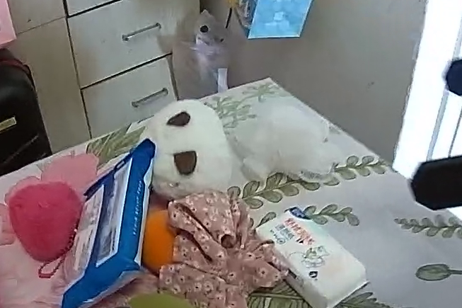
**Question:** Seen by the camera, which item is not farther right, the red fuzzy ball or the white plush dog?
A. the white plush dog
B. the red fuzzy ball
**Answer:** B

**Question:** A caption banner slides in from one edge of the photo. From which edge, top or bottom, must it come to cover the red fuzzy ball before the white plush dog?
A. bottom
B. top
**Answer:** A

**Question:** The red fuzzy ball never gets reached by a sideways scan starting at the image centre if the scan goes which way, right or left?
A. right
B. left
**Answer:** A

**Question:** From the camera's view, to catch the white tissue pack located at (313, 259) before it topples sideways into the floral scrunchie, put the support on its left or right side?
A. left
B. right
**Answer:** A

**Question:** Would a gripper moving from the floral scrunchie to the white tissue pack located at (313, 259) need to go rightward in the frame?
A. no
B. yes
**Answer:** B

